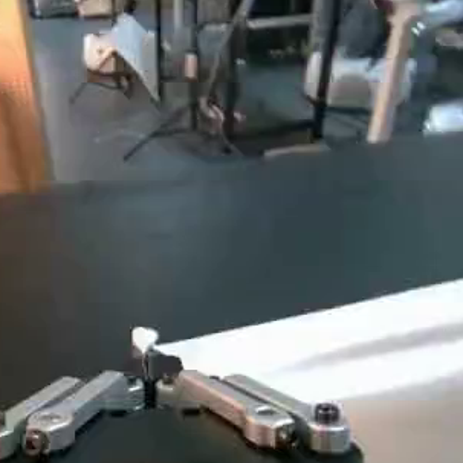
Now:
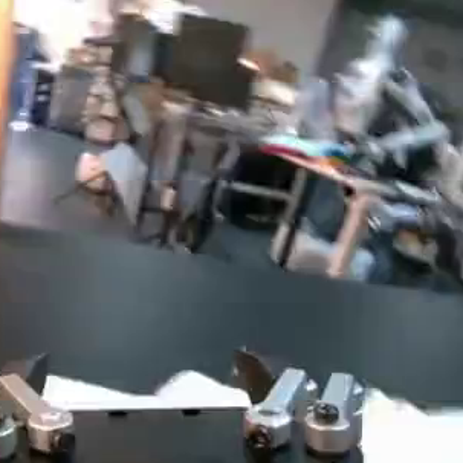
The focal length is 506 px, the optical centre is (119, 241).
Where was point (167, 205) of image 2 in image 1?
[190, 75]
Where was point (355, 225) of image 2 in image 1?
[399, 40]
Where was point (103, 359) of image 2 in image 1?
[253, 305]
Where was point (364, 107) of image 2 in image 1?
out of view
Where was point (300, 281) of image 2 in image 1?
[392, 156]
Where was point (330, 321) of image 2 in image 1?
[438, 195]
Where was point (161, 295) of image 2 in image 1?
[271, 217]
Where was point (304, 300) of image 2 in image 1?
[405, 178]
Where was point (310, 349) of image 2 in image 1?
[431, 234]
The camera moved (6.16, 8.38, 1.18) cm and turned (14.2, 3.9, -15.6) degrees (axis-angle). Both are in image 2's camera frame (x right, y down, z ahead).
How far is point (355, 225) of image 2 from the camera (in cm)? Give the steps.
In image 1: (399, 40)
Lens distortion: small
Corrected for the turn = (399, 40) rotated by (-14.2, -3.9, 15.6) degrees = (368, 248)
Disparity in y = 248 - 225 = 23 px
Pixels from centre = 248 - 241 = 7 px
Depth = (focal length * move down - pixels from centre * move ahead) / disparity = (506 * 8.38 - 7 * 1.18) / 23 = (4240.28 - 8.26) / 23 = 4232.02 / 23 = 184.0 cm
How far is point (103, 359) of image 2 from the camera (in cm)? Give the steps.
In image 1: (253, 305)
Lens distortion: small
Corrected for the turn = (253, 305) rotated by (-14.2, -3.9, 15.6) degrees = (184, 468)
Disparity in y = 468 - 359 = 109 px
Pixels from centre = 468 - 241 = 227 px
Depth = (focal length * move down - pixels from centre * move ahead) / disparity = (506 * 8.38 - 227 * 1.18) / 109 = (4240.28 - 267.86) / 109 = 3972.42 / 109 = 36.4 cm
